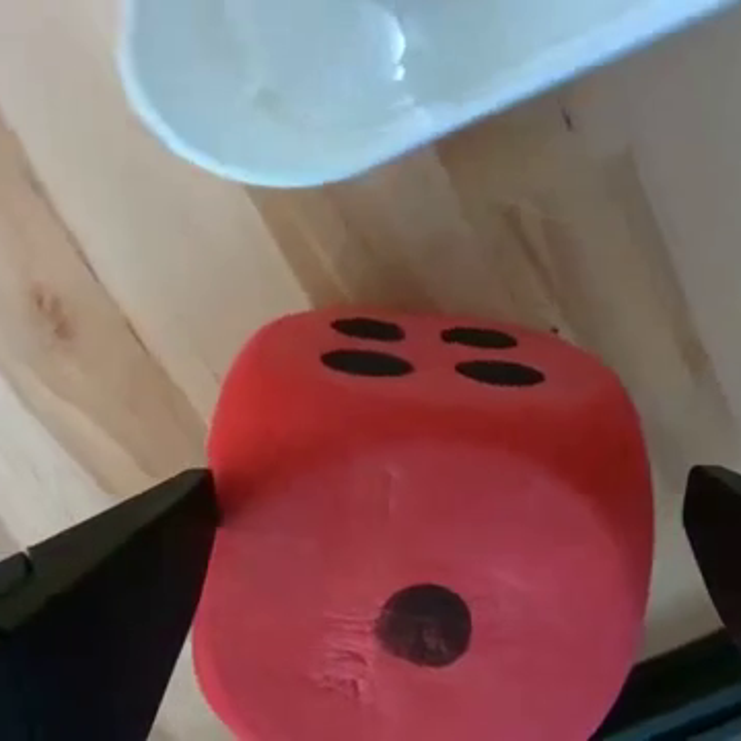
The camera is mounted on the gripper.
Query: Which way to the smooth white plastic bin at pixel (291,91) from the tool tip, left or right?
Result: That's left.
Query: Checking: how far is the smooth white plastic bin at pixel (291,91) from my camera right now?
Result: The camera is 15.4 cm from the smooth white plastic bin at pixel (291,91).
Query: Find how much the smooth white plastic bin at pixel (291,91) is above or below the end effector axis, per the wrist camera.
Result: Around 6.5 cm up, I think.
